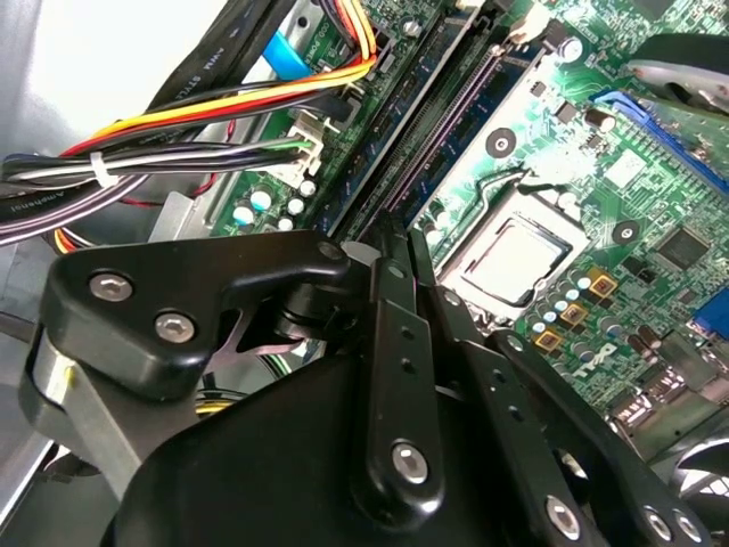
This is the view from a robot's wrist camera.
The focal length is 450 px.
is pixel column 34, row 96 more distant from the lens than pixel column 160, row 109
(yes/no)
Yes
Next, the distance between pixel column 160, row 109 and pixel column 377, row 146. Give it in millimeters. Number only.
74
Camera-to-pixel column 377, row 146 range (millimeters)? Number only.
162
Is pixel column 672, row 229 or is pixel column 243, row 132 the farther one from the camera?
pixel column 672, row 229
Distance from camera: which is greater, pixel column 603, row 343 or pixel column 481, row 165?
pixel column 603, row 343
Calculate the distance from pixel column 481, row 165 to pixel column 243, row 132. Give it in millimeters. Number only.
94
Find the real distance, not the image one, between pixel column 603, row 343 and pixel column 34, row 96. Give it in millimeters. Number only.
282
